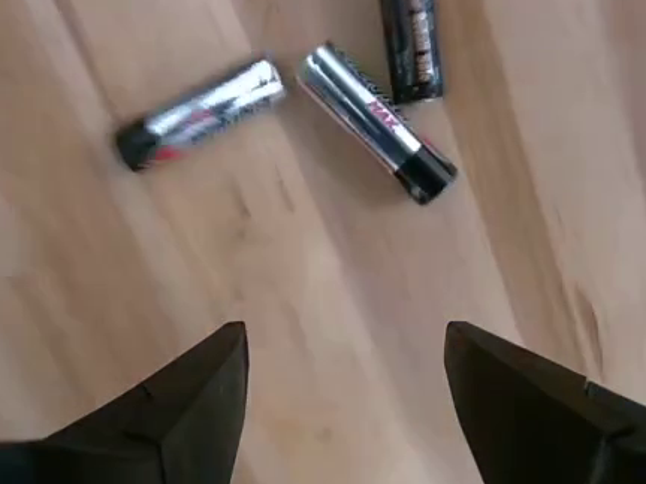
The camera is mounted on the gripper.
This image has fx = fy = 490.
**How would you describe where the black-and-copper battery at column 410, row 36 is, relative to the fingers, on all three gripper axes (millimeters)? Roughly is fine.**
right by 14, up by 65 and forward by 35

